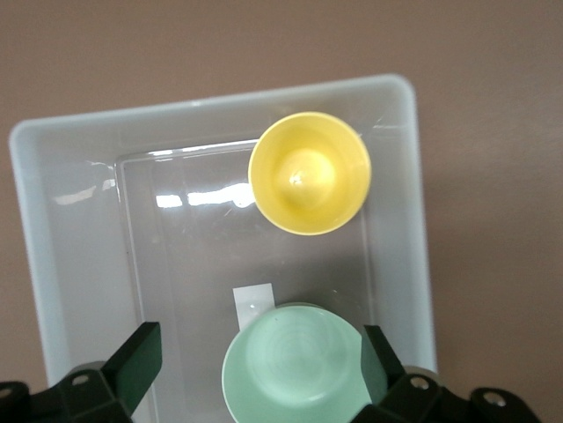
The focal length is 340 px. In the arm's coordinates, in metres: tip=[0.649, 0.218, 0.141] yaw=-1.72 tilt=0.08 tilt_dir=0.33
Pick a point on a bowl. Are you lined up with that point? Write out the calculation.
Bowl: at (310, 167)
Going straight down, the gripper lands at: (279, 282)
Error right in the picture ≈ 0.029 m
Error up in the picture ≈ 0.100 m
Picture right, in the arm's axes = (cos(yaw), sin(yaw)) = (cos(-1.72), sin(-1.72)) = (-0.149, -0.989)
Picture up, in the arm's axes = (-sin(yaw), cos(yaw)) = (0.989, -0.149)
Move = error right * picture right + error up * picture up = 0.029 * (-0.149, -0.989) + 0.100 * (0.989, -0.149) = (0.095, -0.044) m
Target = tip + move = (0.649, 0.218) + (0.095, -0.044) = (0.744, 0.174) m
Distance to move = sqrt(0.095^2 + (-0.044)^2) = 0.105 m
Lined up (within 0.02 m)? 0.105 >= 0.02, so no
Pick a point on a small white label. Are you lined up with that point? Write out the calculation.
Small white label: at (252, 300)
Going straight down, the gripper lands at: (279, 282)
Error right in the picture ≈ -0.025 m
Error up in the picture ≈ -0.016 m
Picture right, in the arm's axes = (cos(yaw), sin(yaw)) = (cos(-1.72), sin(-1.72)) = (-0.149, -0.989)
Picture up, in the arm's axes = (-sin(yaw), cos(yaw)) = (0.989, -0.149)
Move = error right * picture right + error up * picture up = -0.025 * (-0.149, -0.989) + (-0.016) * (0.989, -0.149) = (-0.012, 0.027) m
Target = tip + move = (0.649, 0.218) + (-0.012, 0.027) = (0.637, 0.245) m
Distance to move = sqrt((-0.012)^2 + 0.027^2) = 0.030 m
Lined up (within 0.02 m)? 0.030 >= 0.02, so no
